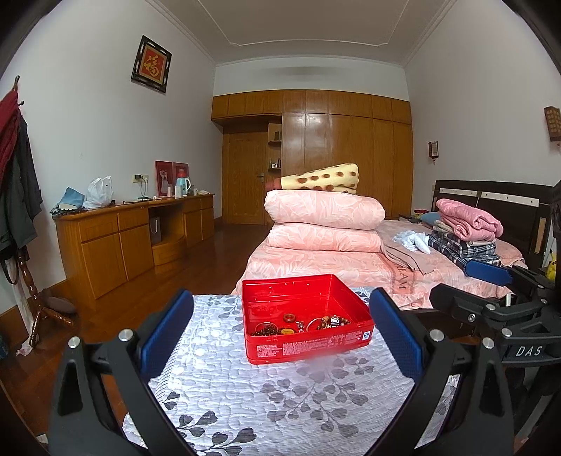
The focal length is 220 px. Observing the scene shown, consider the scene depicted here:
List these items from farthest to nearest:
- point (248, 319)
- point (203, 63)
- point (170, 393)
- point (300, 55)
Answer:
point (300, 55)
point (203, 63)
point (248, 319)
point (170, 393)

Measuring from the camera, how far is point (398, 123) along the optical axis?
3083 mm

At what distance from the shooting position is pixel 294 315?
1.606 ft

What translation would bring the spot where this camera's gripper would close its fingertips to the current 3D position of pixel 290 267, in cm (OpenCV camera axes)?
(3.6, 13.3, 84.0)

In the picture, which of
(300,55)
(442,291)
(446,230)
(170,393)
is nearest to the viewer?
(442,291)

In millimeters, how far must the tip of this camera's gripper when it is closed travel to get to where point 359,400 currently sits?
278

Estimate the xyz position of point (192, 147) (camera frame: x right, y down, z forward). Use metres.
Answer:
(-1.444, -1.329, 3.073)

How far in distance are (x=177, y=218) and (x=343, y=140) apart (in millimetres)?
2820

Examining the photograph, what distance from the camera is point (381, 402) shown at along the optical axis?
226mm

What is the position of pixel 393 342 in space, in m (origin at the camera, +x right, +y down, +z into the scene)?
(0.051, 0.051, 0.080)

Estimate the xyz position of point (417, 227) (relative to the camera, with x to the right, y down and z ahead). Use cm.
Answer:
(142.3, -3.8, 195.7)

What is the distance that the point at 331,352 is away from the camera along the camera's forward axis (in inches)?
13.89

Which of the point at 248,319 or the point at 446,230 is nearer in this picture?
the point at 248,319

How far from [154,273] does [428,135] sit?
398.1cm

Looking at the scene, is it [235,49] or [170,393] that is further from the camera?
[235,49]

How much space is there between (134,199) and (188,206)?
66.0 centimetres

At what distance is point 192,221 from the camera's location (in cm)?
248.3

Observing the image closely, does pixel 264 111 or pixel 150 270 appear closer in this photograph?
pixel 150 270

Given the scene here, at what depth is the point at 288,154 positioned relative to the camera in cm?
350.1

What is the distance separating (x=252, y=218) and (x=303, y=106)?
235.4 cm

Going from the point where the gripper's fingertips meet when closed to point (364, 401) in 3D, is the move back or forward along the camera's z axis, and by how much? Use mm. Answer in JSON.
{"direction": "forward", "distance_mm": 105}

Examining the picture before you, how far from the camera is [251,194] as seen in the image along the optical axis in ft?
13.788

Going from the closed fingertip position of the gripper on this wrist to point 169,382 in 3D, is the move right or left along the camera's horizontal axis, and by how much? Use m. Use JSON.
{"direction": "left", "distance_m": 0.185}

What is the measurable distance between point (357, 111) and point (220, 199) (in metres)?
3.145

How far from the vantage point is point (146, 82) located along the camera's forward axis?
5.619ft

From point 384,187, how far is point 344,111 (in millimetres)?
1486

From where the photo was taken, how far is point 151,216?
1.879 meters
